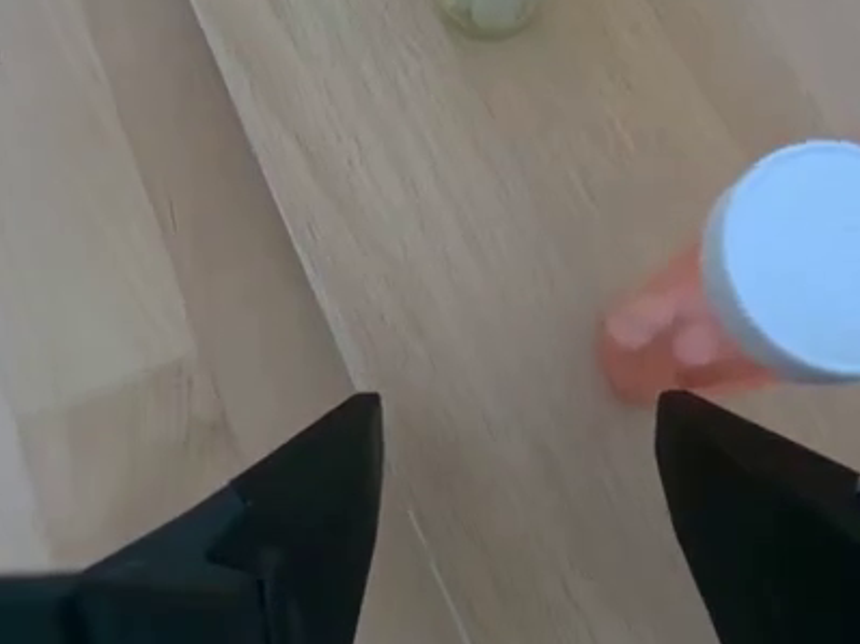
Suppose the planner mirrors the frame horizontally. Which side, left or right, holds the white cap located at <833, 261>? left
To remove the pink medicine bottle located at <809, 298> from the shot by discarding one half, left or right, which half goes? right
